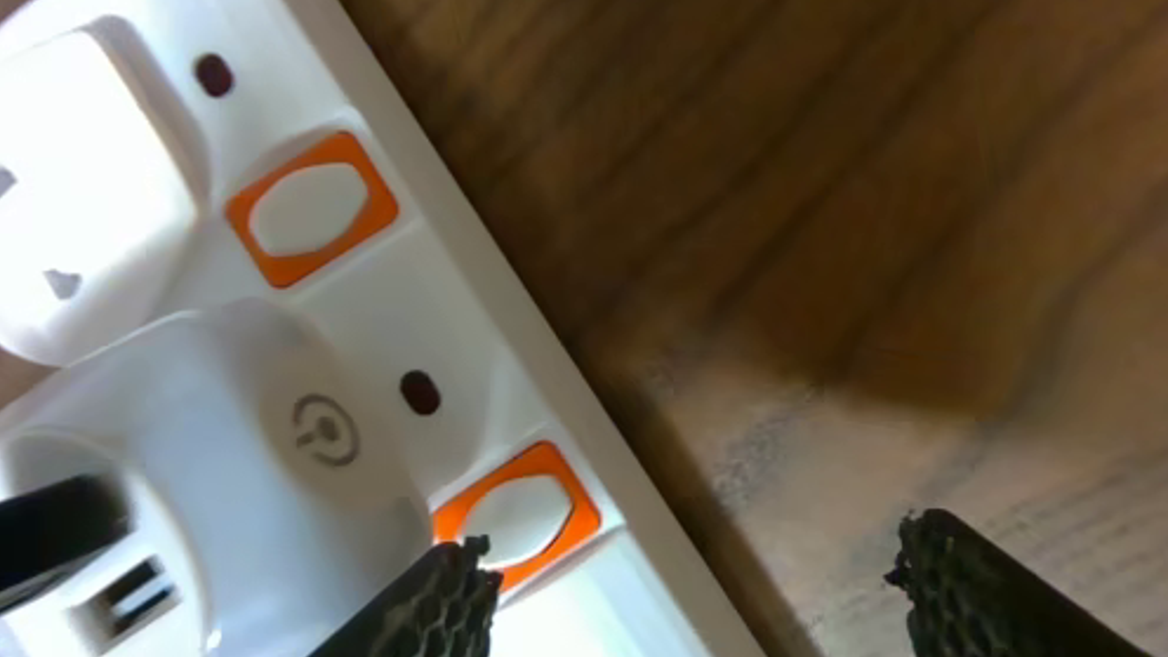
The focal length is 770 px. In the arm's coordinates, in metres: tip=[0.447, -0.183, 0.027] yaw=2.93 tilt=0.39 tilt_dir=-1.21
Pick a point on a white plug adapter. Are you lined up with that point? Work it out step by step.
White plug adapter: pixel (57, 208)
Going straight down, the gripper lands at: (708, 506)
Offset right in the image ~ -0.092 m
Offset up in the image ~ 0.048 m
Image right, in the arm's axes = (cos(yaw), sin(yaw)) = (cos(2.93), sin(2.93)) = (-0.978, 0.210)
Image up, in the arm's axes = (-sin(yaw), cos(yaw)) = (-0.210, -0.978)
Move = offset right * image right + offset up * image up = -0.092 * (-0.978, 0.210) + 0.048 * (-0.210, -0.978) = (0.080, -0.066) m
New position = tip + move = (0.447, -0.183) + (0.080, -0.066) = (0.527, -0.249) m
Length of the move = sqrt(0.080**2 + (-0.066)**2) = 0.104 m
Lined up (within 0.02 m)? 0.104 >= 0.02, so no
